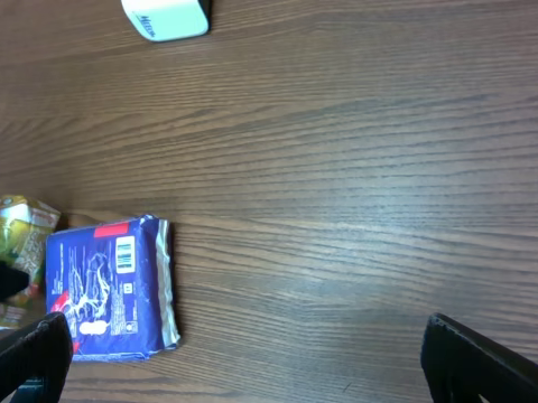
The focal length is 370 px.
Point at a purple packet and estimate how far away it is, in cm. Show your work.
Location: (109, 289)
Endpoints: (104, 226), (116, 360)
Size in the image = sqrt((116 - 104)^2 + (360 - 226)^2) = 135 px
Actual size ≈ 12.4 cm
Distance from the camera = focal length * actual size / size in the image = 370 * 12.4 / 135 = 34.0 cm
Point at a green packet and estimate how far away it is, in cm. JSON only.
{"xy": [25, 219], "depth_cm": 38.1}
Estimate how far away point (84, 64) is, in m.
0.480
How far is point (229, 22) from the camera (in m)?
0.418
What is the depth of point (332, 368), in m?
0.315
